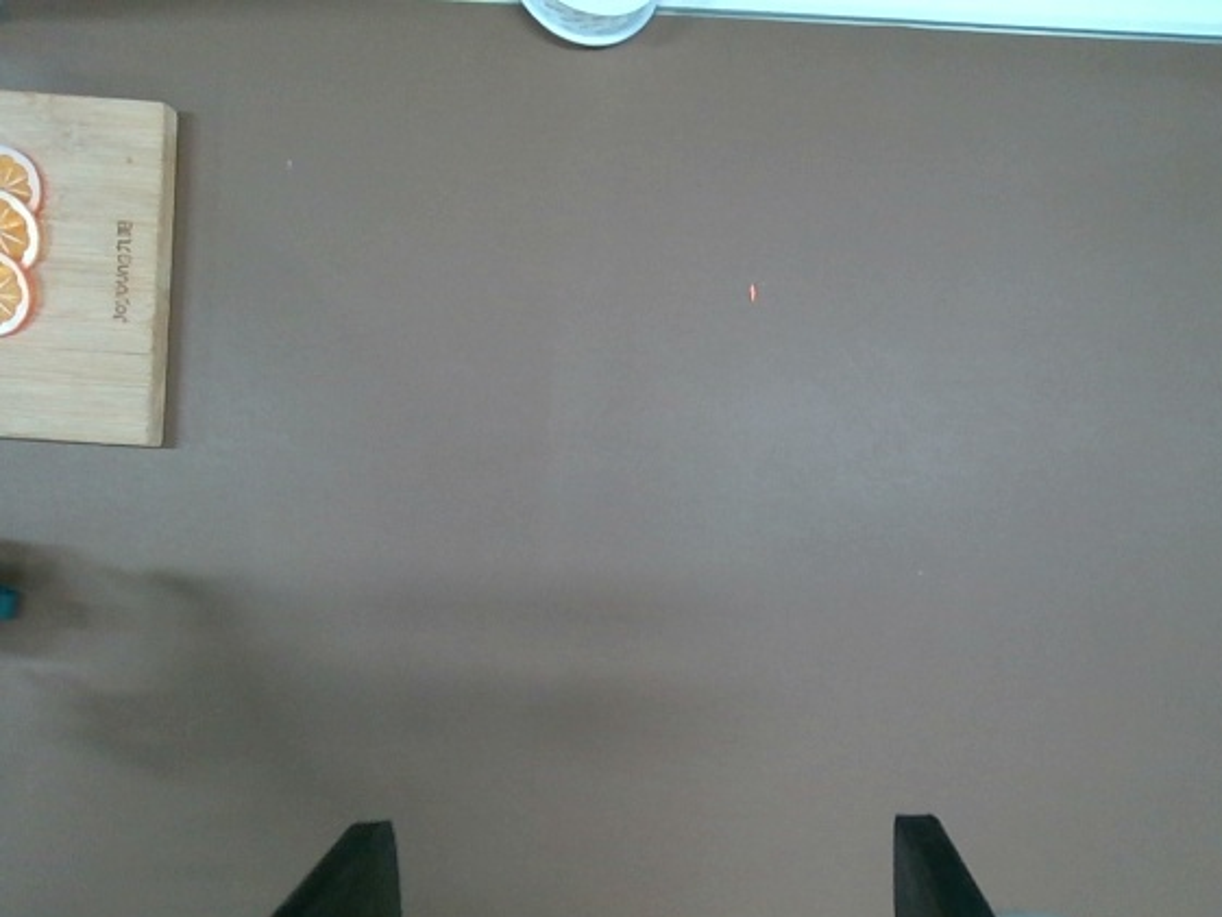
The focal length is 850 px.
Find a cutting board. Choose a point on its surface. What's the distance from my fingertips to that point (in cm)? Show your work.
Where the fingertips would meet: pixel (646, 833), depth ≈ 16.4 cm
Cutting board: pixel (83, 349), depth ≈ 58.2 cm
Ahead = object depth − fingertip depth = 58.2 − 16.4 = 41.8 cm
Right of the fingertips ≈ -42.0 cm
Down from the fingertips ≈ -18.3 cm
Distance = √(ahead² + right² + down²) = √(41.8² + (-42.0)² + (-18.3)²) = 62.0 cm
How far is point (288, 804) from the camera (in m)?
0.607
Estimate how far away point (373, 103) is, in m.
0.589
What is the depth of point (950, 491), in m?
0.596
